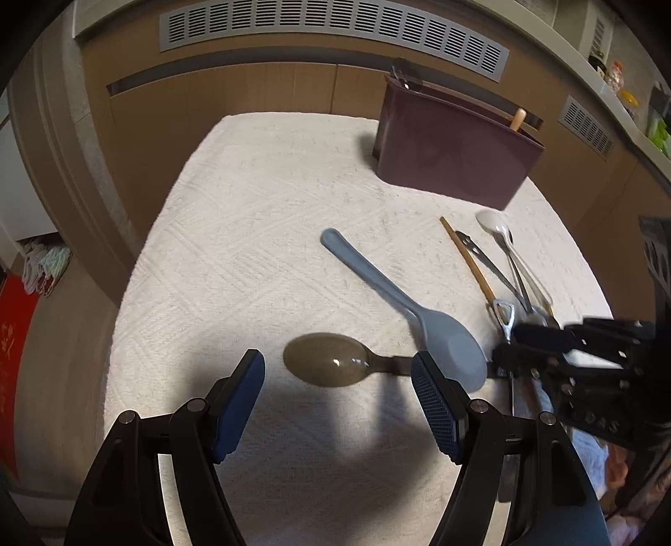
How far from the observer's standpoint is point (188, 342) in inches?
5.35

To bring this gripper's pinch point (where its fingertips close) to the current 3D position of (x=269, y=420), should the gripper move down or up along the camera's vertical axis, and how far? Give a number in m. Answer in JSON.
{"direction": "down", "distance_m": 0.037}

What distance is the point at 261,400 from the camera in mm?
125

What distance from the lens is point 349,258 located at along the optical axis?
18.6 centimetres

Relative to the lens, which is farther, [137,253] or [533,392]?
[137,253]

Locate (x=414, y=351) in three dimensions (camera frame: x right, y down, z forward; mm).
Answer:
(49, 42, 153)

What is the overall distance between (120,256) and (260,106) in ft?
1.59

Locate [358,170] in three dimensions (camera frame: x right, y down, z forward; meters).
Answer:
(0.024, -0.123, 0.261)

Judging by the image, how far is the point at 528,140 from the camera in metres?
0.18

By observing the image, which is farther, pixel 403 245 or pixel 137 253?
pixel 137 253

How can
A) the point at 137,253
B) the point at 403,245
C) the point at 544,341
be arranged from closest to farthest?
1. the point at 544,341
2. the point at 403,245
3. the point at 137,253

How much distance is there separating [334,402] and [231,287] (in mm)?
98

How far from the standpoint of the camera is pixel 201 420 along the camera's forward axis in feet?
0.21

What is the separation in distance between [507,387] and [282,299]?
16.9 cm

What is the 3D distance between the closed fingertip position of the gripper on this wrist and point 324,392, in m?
0.03

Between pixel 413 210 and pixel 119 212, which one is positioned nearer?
pixel 413 210

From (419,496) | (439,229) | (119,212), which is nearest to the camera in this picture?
(419,496)

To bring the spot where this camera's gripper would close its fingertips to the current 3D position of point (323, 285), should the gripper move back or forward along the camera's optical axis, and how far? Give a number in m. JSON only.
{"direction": "forward", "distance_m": 0.042}

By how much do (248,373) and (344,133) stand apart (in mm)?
338

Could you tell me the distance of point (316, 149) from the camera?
0.28 meters

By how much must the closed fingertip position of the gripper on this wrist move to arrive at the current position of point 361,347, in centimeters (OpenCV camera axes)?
(1.5, 0.3, 1.7)

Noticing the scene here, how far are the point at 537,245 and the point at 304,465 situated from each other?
0.33 m

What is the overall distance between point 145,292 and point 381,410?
175 millimetres

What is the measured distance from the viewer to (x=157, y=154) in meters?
0.38

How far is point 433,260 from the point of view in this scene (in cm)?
20.0

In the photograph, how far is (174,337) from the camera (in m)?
0.14

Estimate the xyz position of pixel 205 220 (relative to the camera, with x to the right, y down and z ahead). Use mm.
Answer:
(-109, -53, 192)
